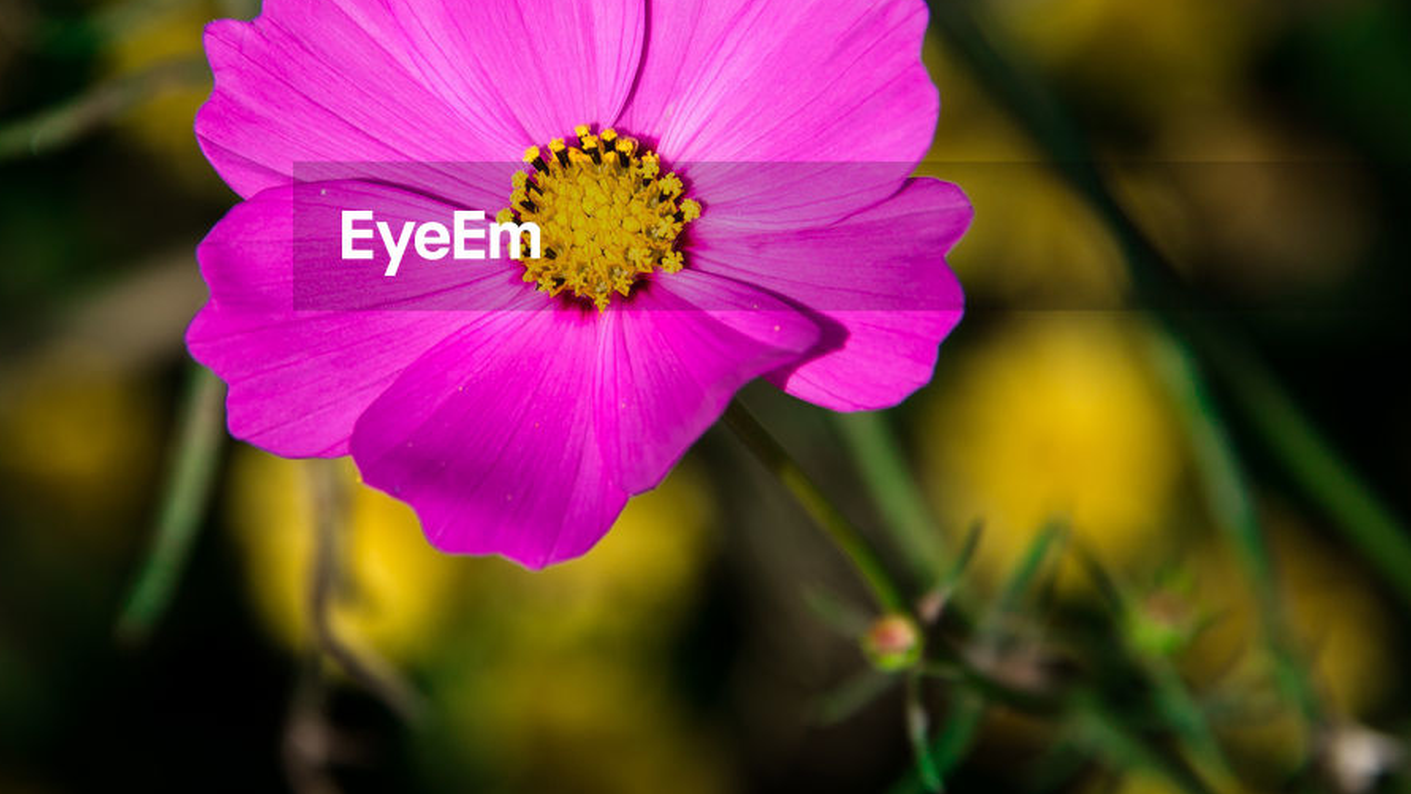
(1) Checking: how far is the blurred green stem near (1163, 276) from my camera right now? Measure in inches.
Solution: Its depth is about 8.2 inches.
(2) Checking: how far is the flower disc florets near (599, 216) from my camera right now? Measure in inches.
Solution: Its depth is about 7.3 inches.
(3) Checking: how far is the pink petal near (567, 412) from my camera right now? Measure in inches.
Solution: Its depth is about 6.8 inches.
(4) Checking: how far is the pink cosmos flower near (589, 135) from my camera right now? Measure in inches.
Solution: Its depth is about 7.4 inches.
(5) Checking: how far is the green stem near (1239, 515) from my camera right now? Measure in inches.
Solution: Its depth is about 8.4 inches.
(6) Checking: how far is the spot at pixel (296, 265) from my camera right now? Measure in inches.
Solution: Its depth is about 6.8 inches.
